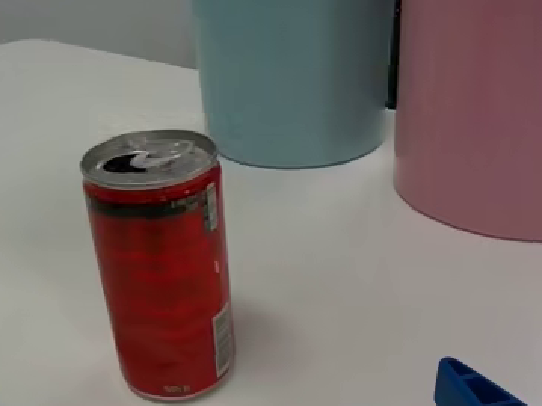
**Question:** How far does the can extend at its longest?
**Answer:** Estimated 4.4 inches.

**Question:** Grasp planning: width of the can?
**Answer:** Best guess: 2.0 inches.

**Question:** At what distance from the camera does the pink bin appear?
**Answer:** The camera is 12.2 inches from the pink bin.

**Question:** what is distance of the can to the camera
**Answer:** 8.1 inches or so.

